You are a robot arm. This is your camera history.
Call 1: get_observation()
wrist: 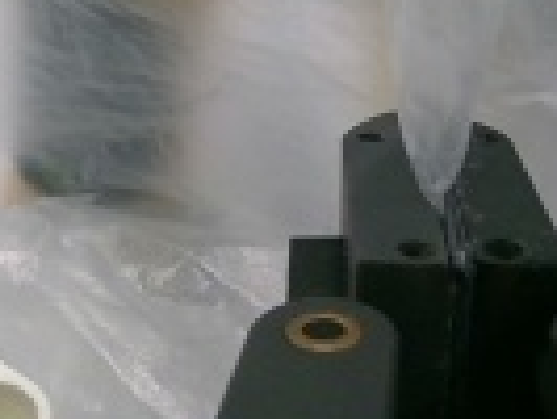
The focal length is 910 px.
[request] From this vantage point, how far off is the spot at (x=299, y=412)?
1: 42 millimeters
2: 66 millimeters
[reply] 2
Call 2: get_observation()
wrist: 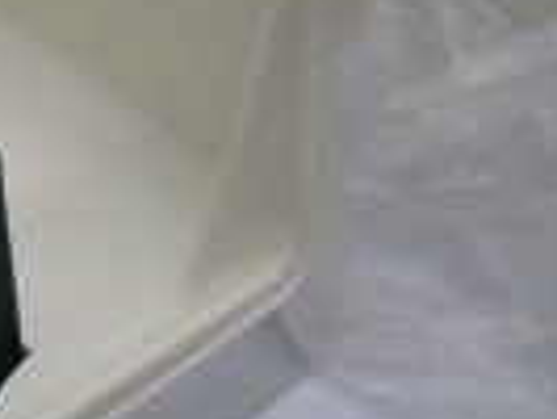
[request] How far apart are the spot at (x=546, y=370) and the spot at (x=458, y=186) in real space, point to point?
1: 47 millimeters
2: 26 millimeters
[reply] 1
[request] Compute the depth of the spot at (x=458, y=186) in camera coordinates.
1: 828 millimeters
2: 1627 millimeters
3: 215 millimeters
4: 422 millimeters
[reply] 3
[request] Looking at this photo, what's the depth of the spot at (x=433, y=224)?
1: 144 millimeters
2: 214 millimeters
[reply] 2
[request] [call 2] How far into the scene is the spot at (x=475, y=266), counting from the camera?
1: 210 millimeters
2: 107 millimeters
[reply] 1
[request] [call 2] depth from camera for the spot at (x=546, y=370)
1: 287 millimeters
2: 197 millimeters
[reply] 2
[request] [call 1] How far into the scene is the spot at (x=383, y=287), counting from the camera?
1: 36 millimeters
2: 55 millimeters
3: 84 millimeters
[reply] 3
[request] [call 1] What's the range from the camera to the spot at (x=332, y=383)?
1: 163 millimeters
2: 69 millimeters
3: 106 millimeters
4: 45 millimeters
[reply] 2
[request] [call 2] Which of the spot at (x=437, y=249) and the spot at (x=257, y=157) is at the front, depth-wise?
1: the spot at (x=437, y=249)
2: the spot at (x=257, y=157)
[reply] 2
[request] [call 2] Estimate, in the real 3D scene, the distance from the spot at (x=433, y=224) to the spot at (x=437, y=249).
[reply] 6 millimeters
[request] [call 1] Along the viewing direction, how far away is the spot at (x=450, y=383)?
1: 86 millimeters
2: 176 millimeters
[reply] 1
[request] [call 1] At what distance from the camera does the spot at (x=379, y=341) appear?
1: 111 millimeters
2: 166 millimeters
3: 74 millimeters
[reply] 3
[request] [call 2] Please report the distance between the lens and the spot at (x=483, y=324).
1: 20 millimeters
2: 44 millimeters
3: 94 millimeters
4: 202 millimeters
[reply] 4
